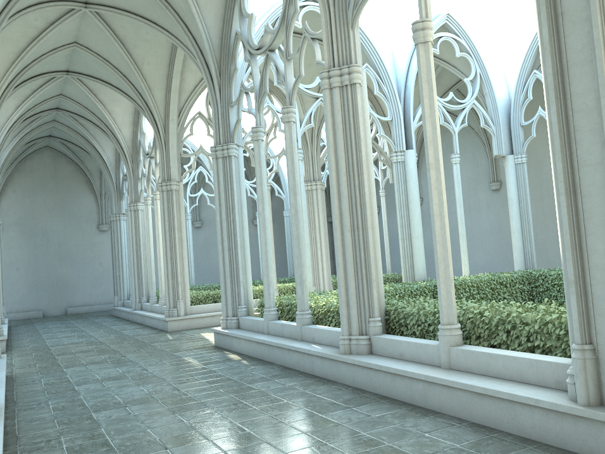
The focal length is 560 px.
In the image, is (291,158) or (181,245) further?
(181,245)

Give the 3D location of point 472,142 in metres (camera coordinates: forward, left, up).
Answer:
(22.58, -6.85, 3.42)

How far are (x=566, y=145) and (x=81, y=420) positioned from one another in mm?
5612

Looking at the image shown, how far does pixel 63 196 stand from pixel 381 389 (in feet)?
76.7

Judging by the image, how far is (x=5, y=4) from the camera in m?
9.86

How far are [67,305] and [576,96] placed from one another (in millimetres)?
25563

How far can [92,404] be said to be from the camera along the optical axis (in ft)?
23.0

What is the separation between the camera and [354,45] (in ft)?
24.2

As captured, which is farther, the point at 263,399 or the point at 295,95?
the point at 295,95

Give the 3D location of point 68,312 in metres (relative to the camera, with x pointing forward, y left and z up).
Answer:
(25.67, 10.68, -3.90)

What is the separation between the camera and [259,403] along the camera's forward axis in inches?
253

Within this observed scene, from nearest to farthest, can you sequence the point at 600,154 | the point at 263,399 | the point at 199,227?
the point at 600,154 < the point at 263,399 < the point at 199,227

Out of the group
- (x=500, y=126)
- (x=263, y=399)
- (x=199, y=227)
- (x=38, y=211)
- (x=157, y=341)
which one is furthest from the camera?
(x=199, y=227)

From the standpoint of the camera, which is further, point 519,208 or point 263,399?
point 519,208

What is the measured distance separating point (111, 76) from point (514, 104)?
11283 mm

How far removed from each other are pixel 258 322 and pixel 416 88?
1137 centimetres

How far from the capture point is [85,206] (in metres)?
26.6

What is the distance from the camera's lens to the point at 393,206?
2734 cm

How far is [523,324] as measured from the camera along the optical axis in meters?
5.59

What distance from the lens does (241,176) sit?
11.6 m

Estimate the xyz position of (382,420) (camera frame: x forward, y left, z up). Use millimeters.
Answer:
(5371, -767, -1855)

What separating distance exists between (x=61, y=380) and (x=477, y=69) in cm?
1242

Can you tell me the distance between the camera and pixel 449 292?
230 inches
